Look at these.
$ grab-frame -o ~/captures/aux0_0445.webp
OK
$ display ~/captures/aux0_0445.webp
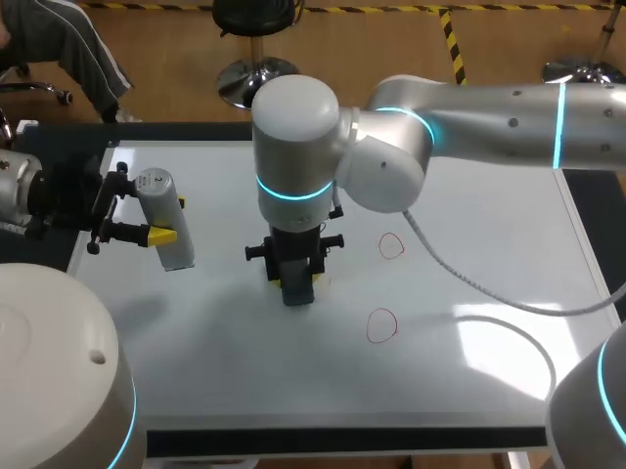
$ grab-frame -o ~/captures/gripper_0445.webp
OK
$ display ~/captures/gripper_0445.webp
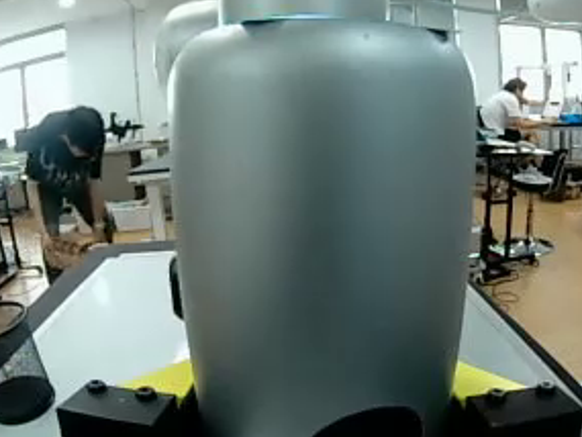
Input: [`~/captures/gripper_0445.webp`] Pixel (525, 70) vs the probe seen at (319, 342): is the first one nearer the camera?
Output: No
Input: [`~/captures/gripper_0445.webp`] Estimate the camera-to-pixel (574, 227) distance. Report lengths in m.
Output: Pixel (574, 227) appears at a camera distance of 2.83 metres.
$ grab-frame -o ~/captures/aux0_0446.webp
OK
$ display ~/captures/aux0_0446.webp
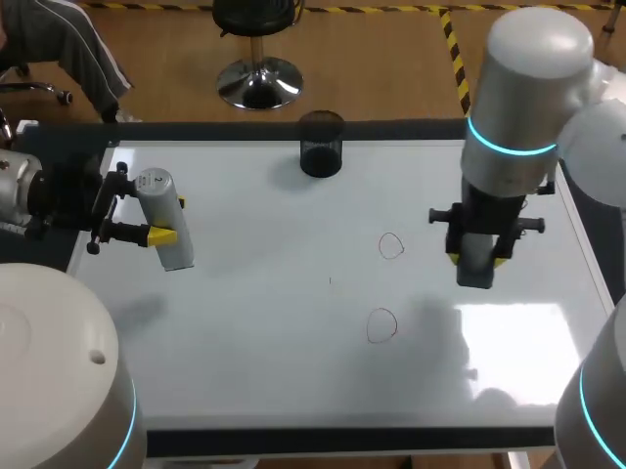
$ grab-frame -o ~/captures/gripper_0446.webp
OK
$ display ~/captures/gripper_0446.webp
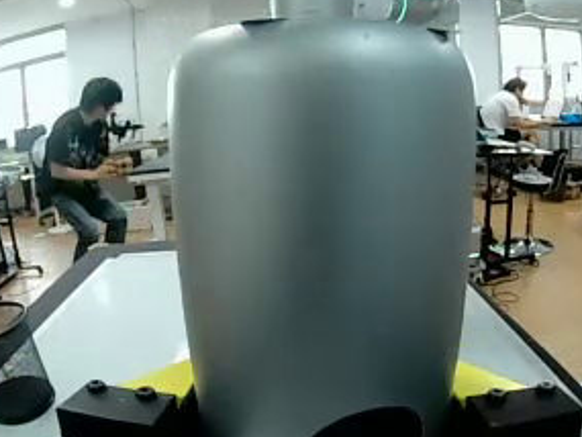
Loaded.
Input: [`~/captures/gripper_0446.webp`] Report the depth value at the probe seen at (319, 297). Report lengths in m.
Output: Looking through the camera, the probe seen at (319, 297) is about 0.07 metres away.
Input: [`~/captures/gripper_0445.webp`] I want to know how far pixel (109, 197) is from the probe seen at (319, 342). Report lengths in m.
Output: As the crow flies, pixel (109, 197) to the probe seen at (319, 342) is 4.49 metres.
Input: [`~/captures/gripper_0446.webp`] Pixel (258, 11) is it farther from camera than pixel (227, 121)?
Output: Yes
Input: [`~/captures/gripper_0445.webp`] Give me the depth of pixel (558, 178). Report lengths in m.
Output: From the lens, pixel (558, 178) is about 2.43 metres away.
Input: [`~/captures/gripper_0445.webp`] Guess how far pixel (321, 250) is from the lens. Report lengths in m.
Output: Pixel (321, 250) is at a depth of 0.06 metres.
